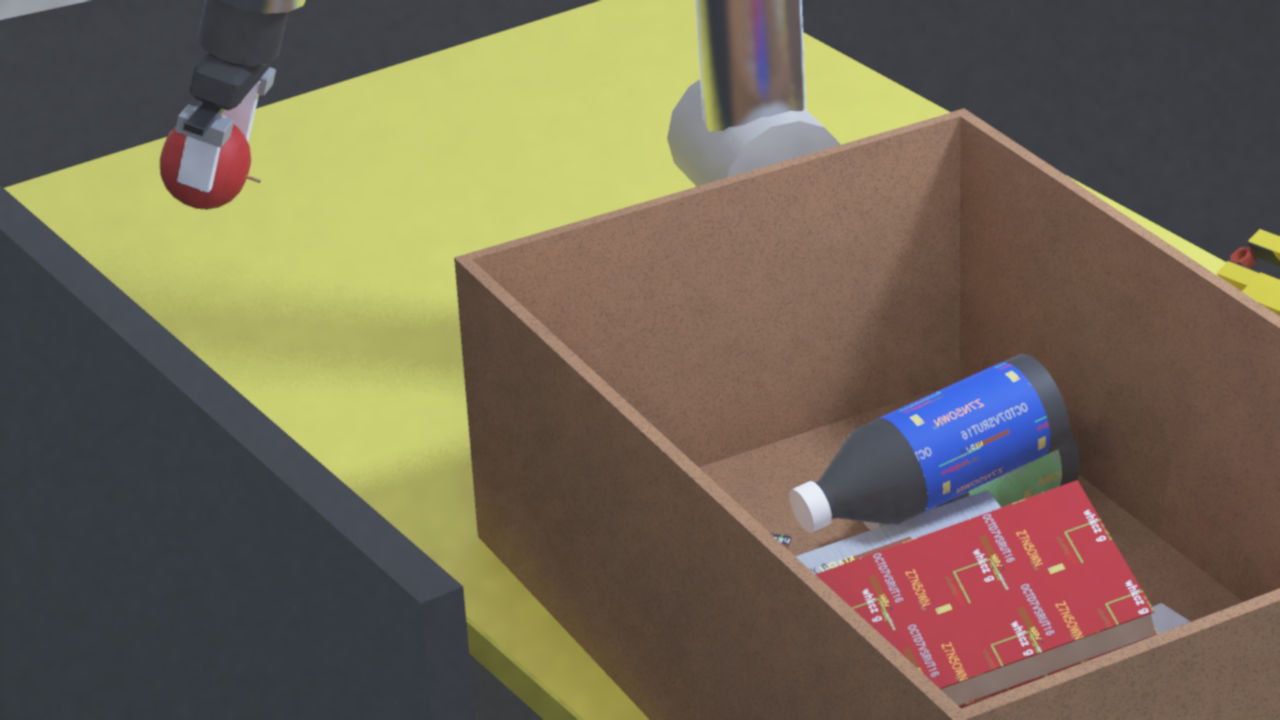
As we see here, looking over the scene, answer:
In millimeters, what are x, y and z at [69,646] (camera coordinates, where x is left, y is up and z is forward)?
(303, -152, 1719)

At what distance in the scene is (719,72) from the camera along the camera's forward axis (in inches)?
88.96

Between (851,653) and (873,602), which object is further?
(873,602)

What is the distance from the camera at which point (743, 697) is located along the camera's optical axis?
190.5cm

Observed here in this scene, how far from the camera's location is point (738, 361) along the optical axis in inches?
89.56

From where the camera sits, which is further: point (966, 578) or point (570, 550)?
point (570, 550)

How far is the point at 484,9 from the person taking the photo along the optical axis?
16.915 ft

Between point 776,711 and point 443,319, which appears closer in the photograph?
point 776,711

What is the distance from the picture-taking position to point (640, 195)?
2.673 m

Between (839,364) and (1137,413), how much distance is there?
0.795 feet

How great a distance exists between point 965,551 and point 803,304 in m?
0.348

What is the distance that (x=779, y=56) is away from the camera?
225.1 centimetres

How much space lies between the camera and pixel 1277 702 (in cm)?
178.5

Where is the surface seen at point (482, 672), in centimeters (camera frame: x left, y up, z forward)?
(17.5, -34.7, 359.7)

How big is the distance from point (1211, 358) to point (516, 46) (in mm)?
1024

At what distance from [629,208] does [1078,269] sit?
307 mm

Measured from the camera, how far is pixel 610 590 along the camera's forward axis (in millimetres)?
2047
